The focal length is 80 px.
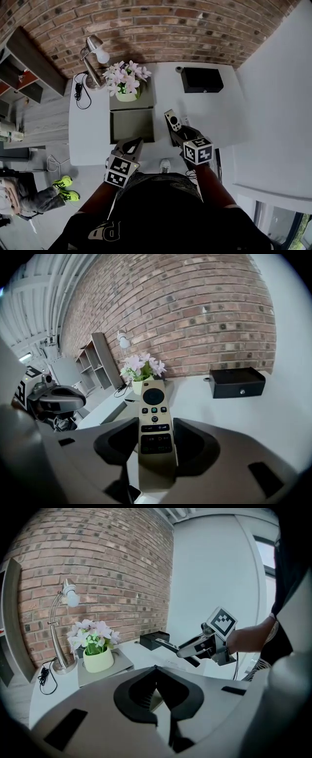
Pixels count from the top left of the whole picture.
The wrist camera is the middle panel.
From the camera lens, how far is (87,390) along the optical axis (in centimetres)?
116.1

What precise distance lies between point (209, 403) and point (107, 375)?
0.823 metres

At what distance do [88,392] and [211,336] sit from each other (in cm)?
162.9

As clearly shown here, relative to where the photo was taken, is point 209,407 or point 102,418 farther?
point 102,418

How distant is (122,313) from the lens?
49.2cm

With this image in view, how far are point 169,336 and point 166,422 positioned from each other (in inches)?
19.83

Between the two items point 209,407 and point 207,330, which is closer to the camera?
point 209,407

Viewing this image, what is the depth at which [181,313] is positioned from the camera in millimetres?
370

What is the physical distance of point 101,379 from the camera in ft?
2.770

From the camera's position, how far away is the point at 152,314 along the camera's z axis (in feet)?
1.408

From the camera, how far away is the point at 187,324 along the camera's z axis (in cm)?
38.8

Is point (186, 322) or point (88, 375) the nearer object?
point (186, 322)

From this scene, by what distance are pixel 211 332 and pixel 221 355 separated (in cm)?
15.2

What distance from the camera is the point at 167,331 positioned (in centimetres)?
45.3

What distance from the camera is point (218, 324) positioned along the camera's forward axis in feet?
1.034

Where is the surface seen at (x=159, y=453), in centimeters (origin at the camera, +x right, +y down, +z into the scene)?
(0.4, 8.3, 6.6)

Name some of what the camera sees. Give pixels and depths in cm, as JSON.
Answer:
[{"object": "remote", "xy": [153, 404], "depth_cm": 10.7}]

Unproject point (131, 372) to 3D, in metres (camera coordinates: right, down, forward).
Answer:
(-0.105, -0.026, 0.329)
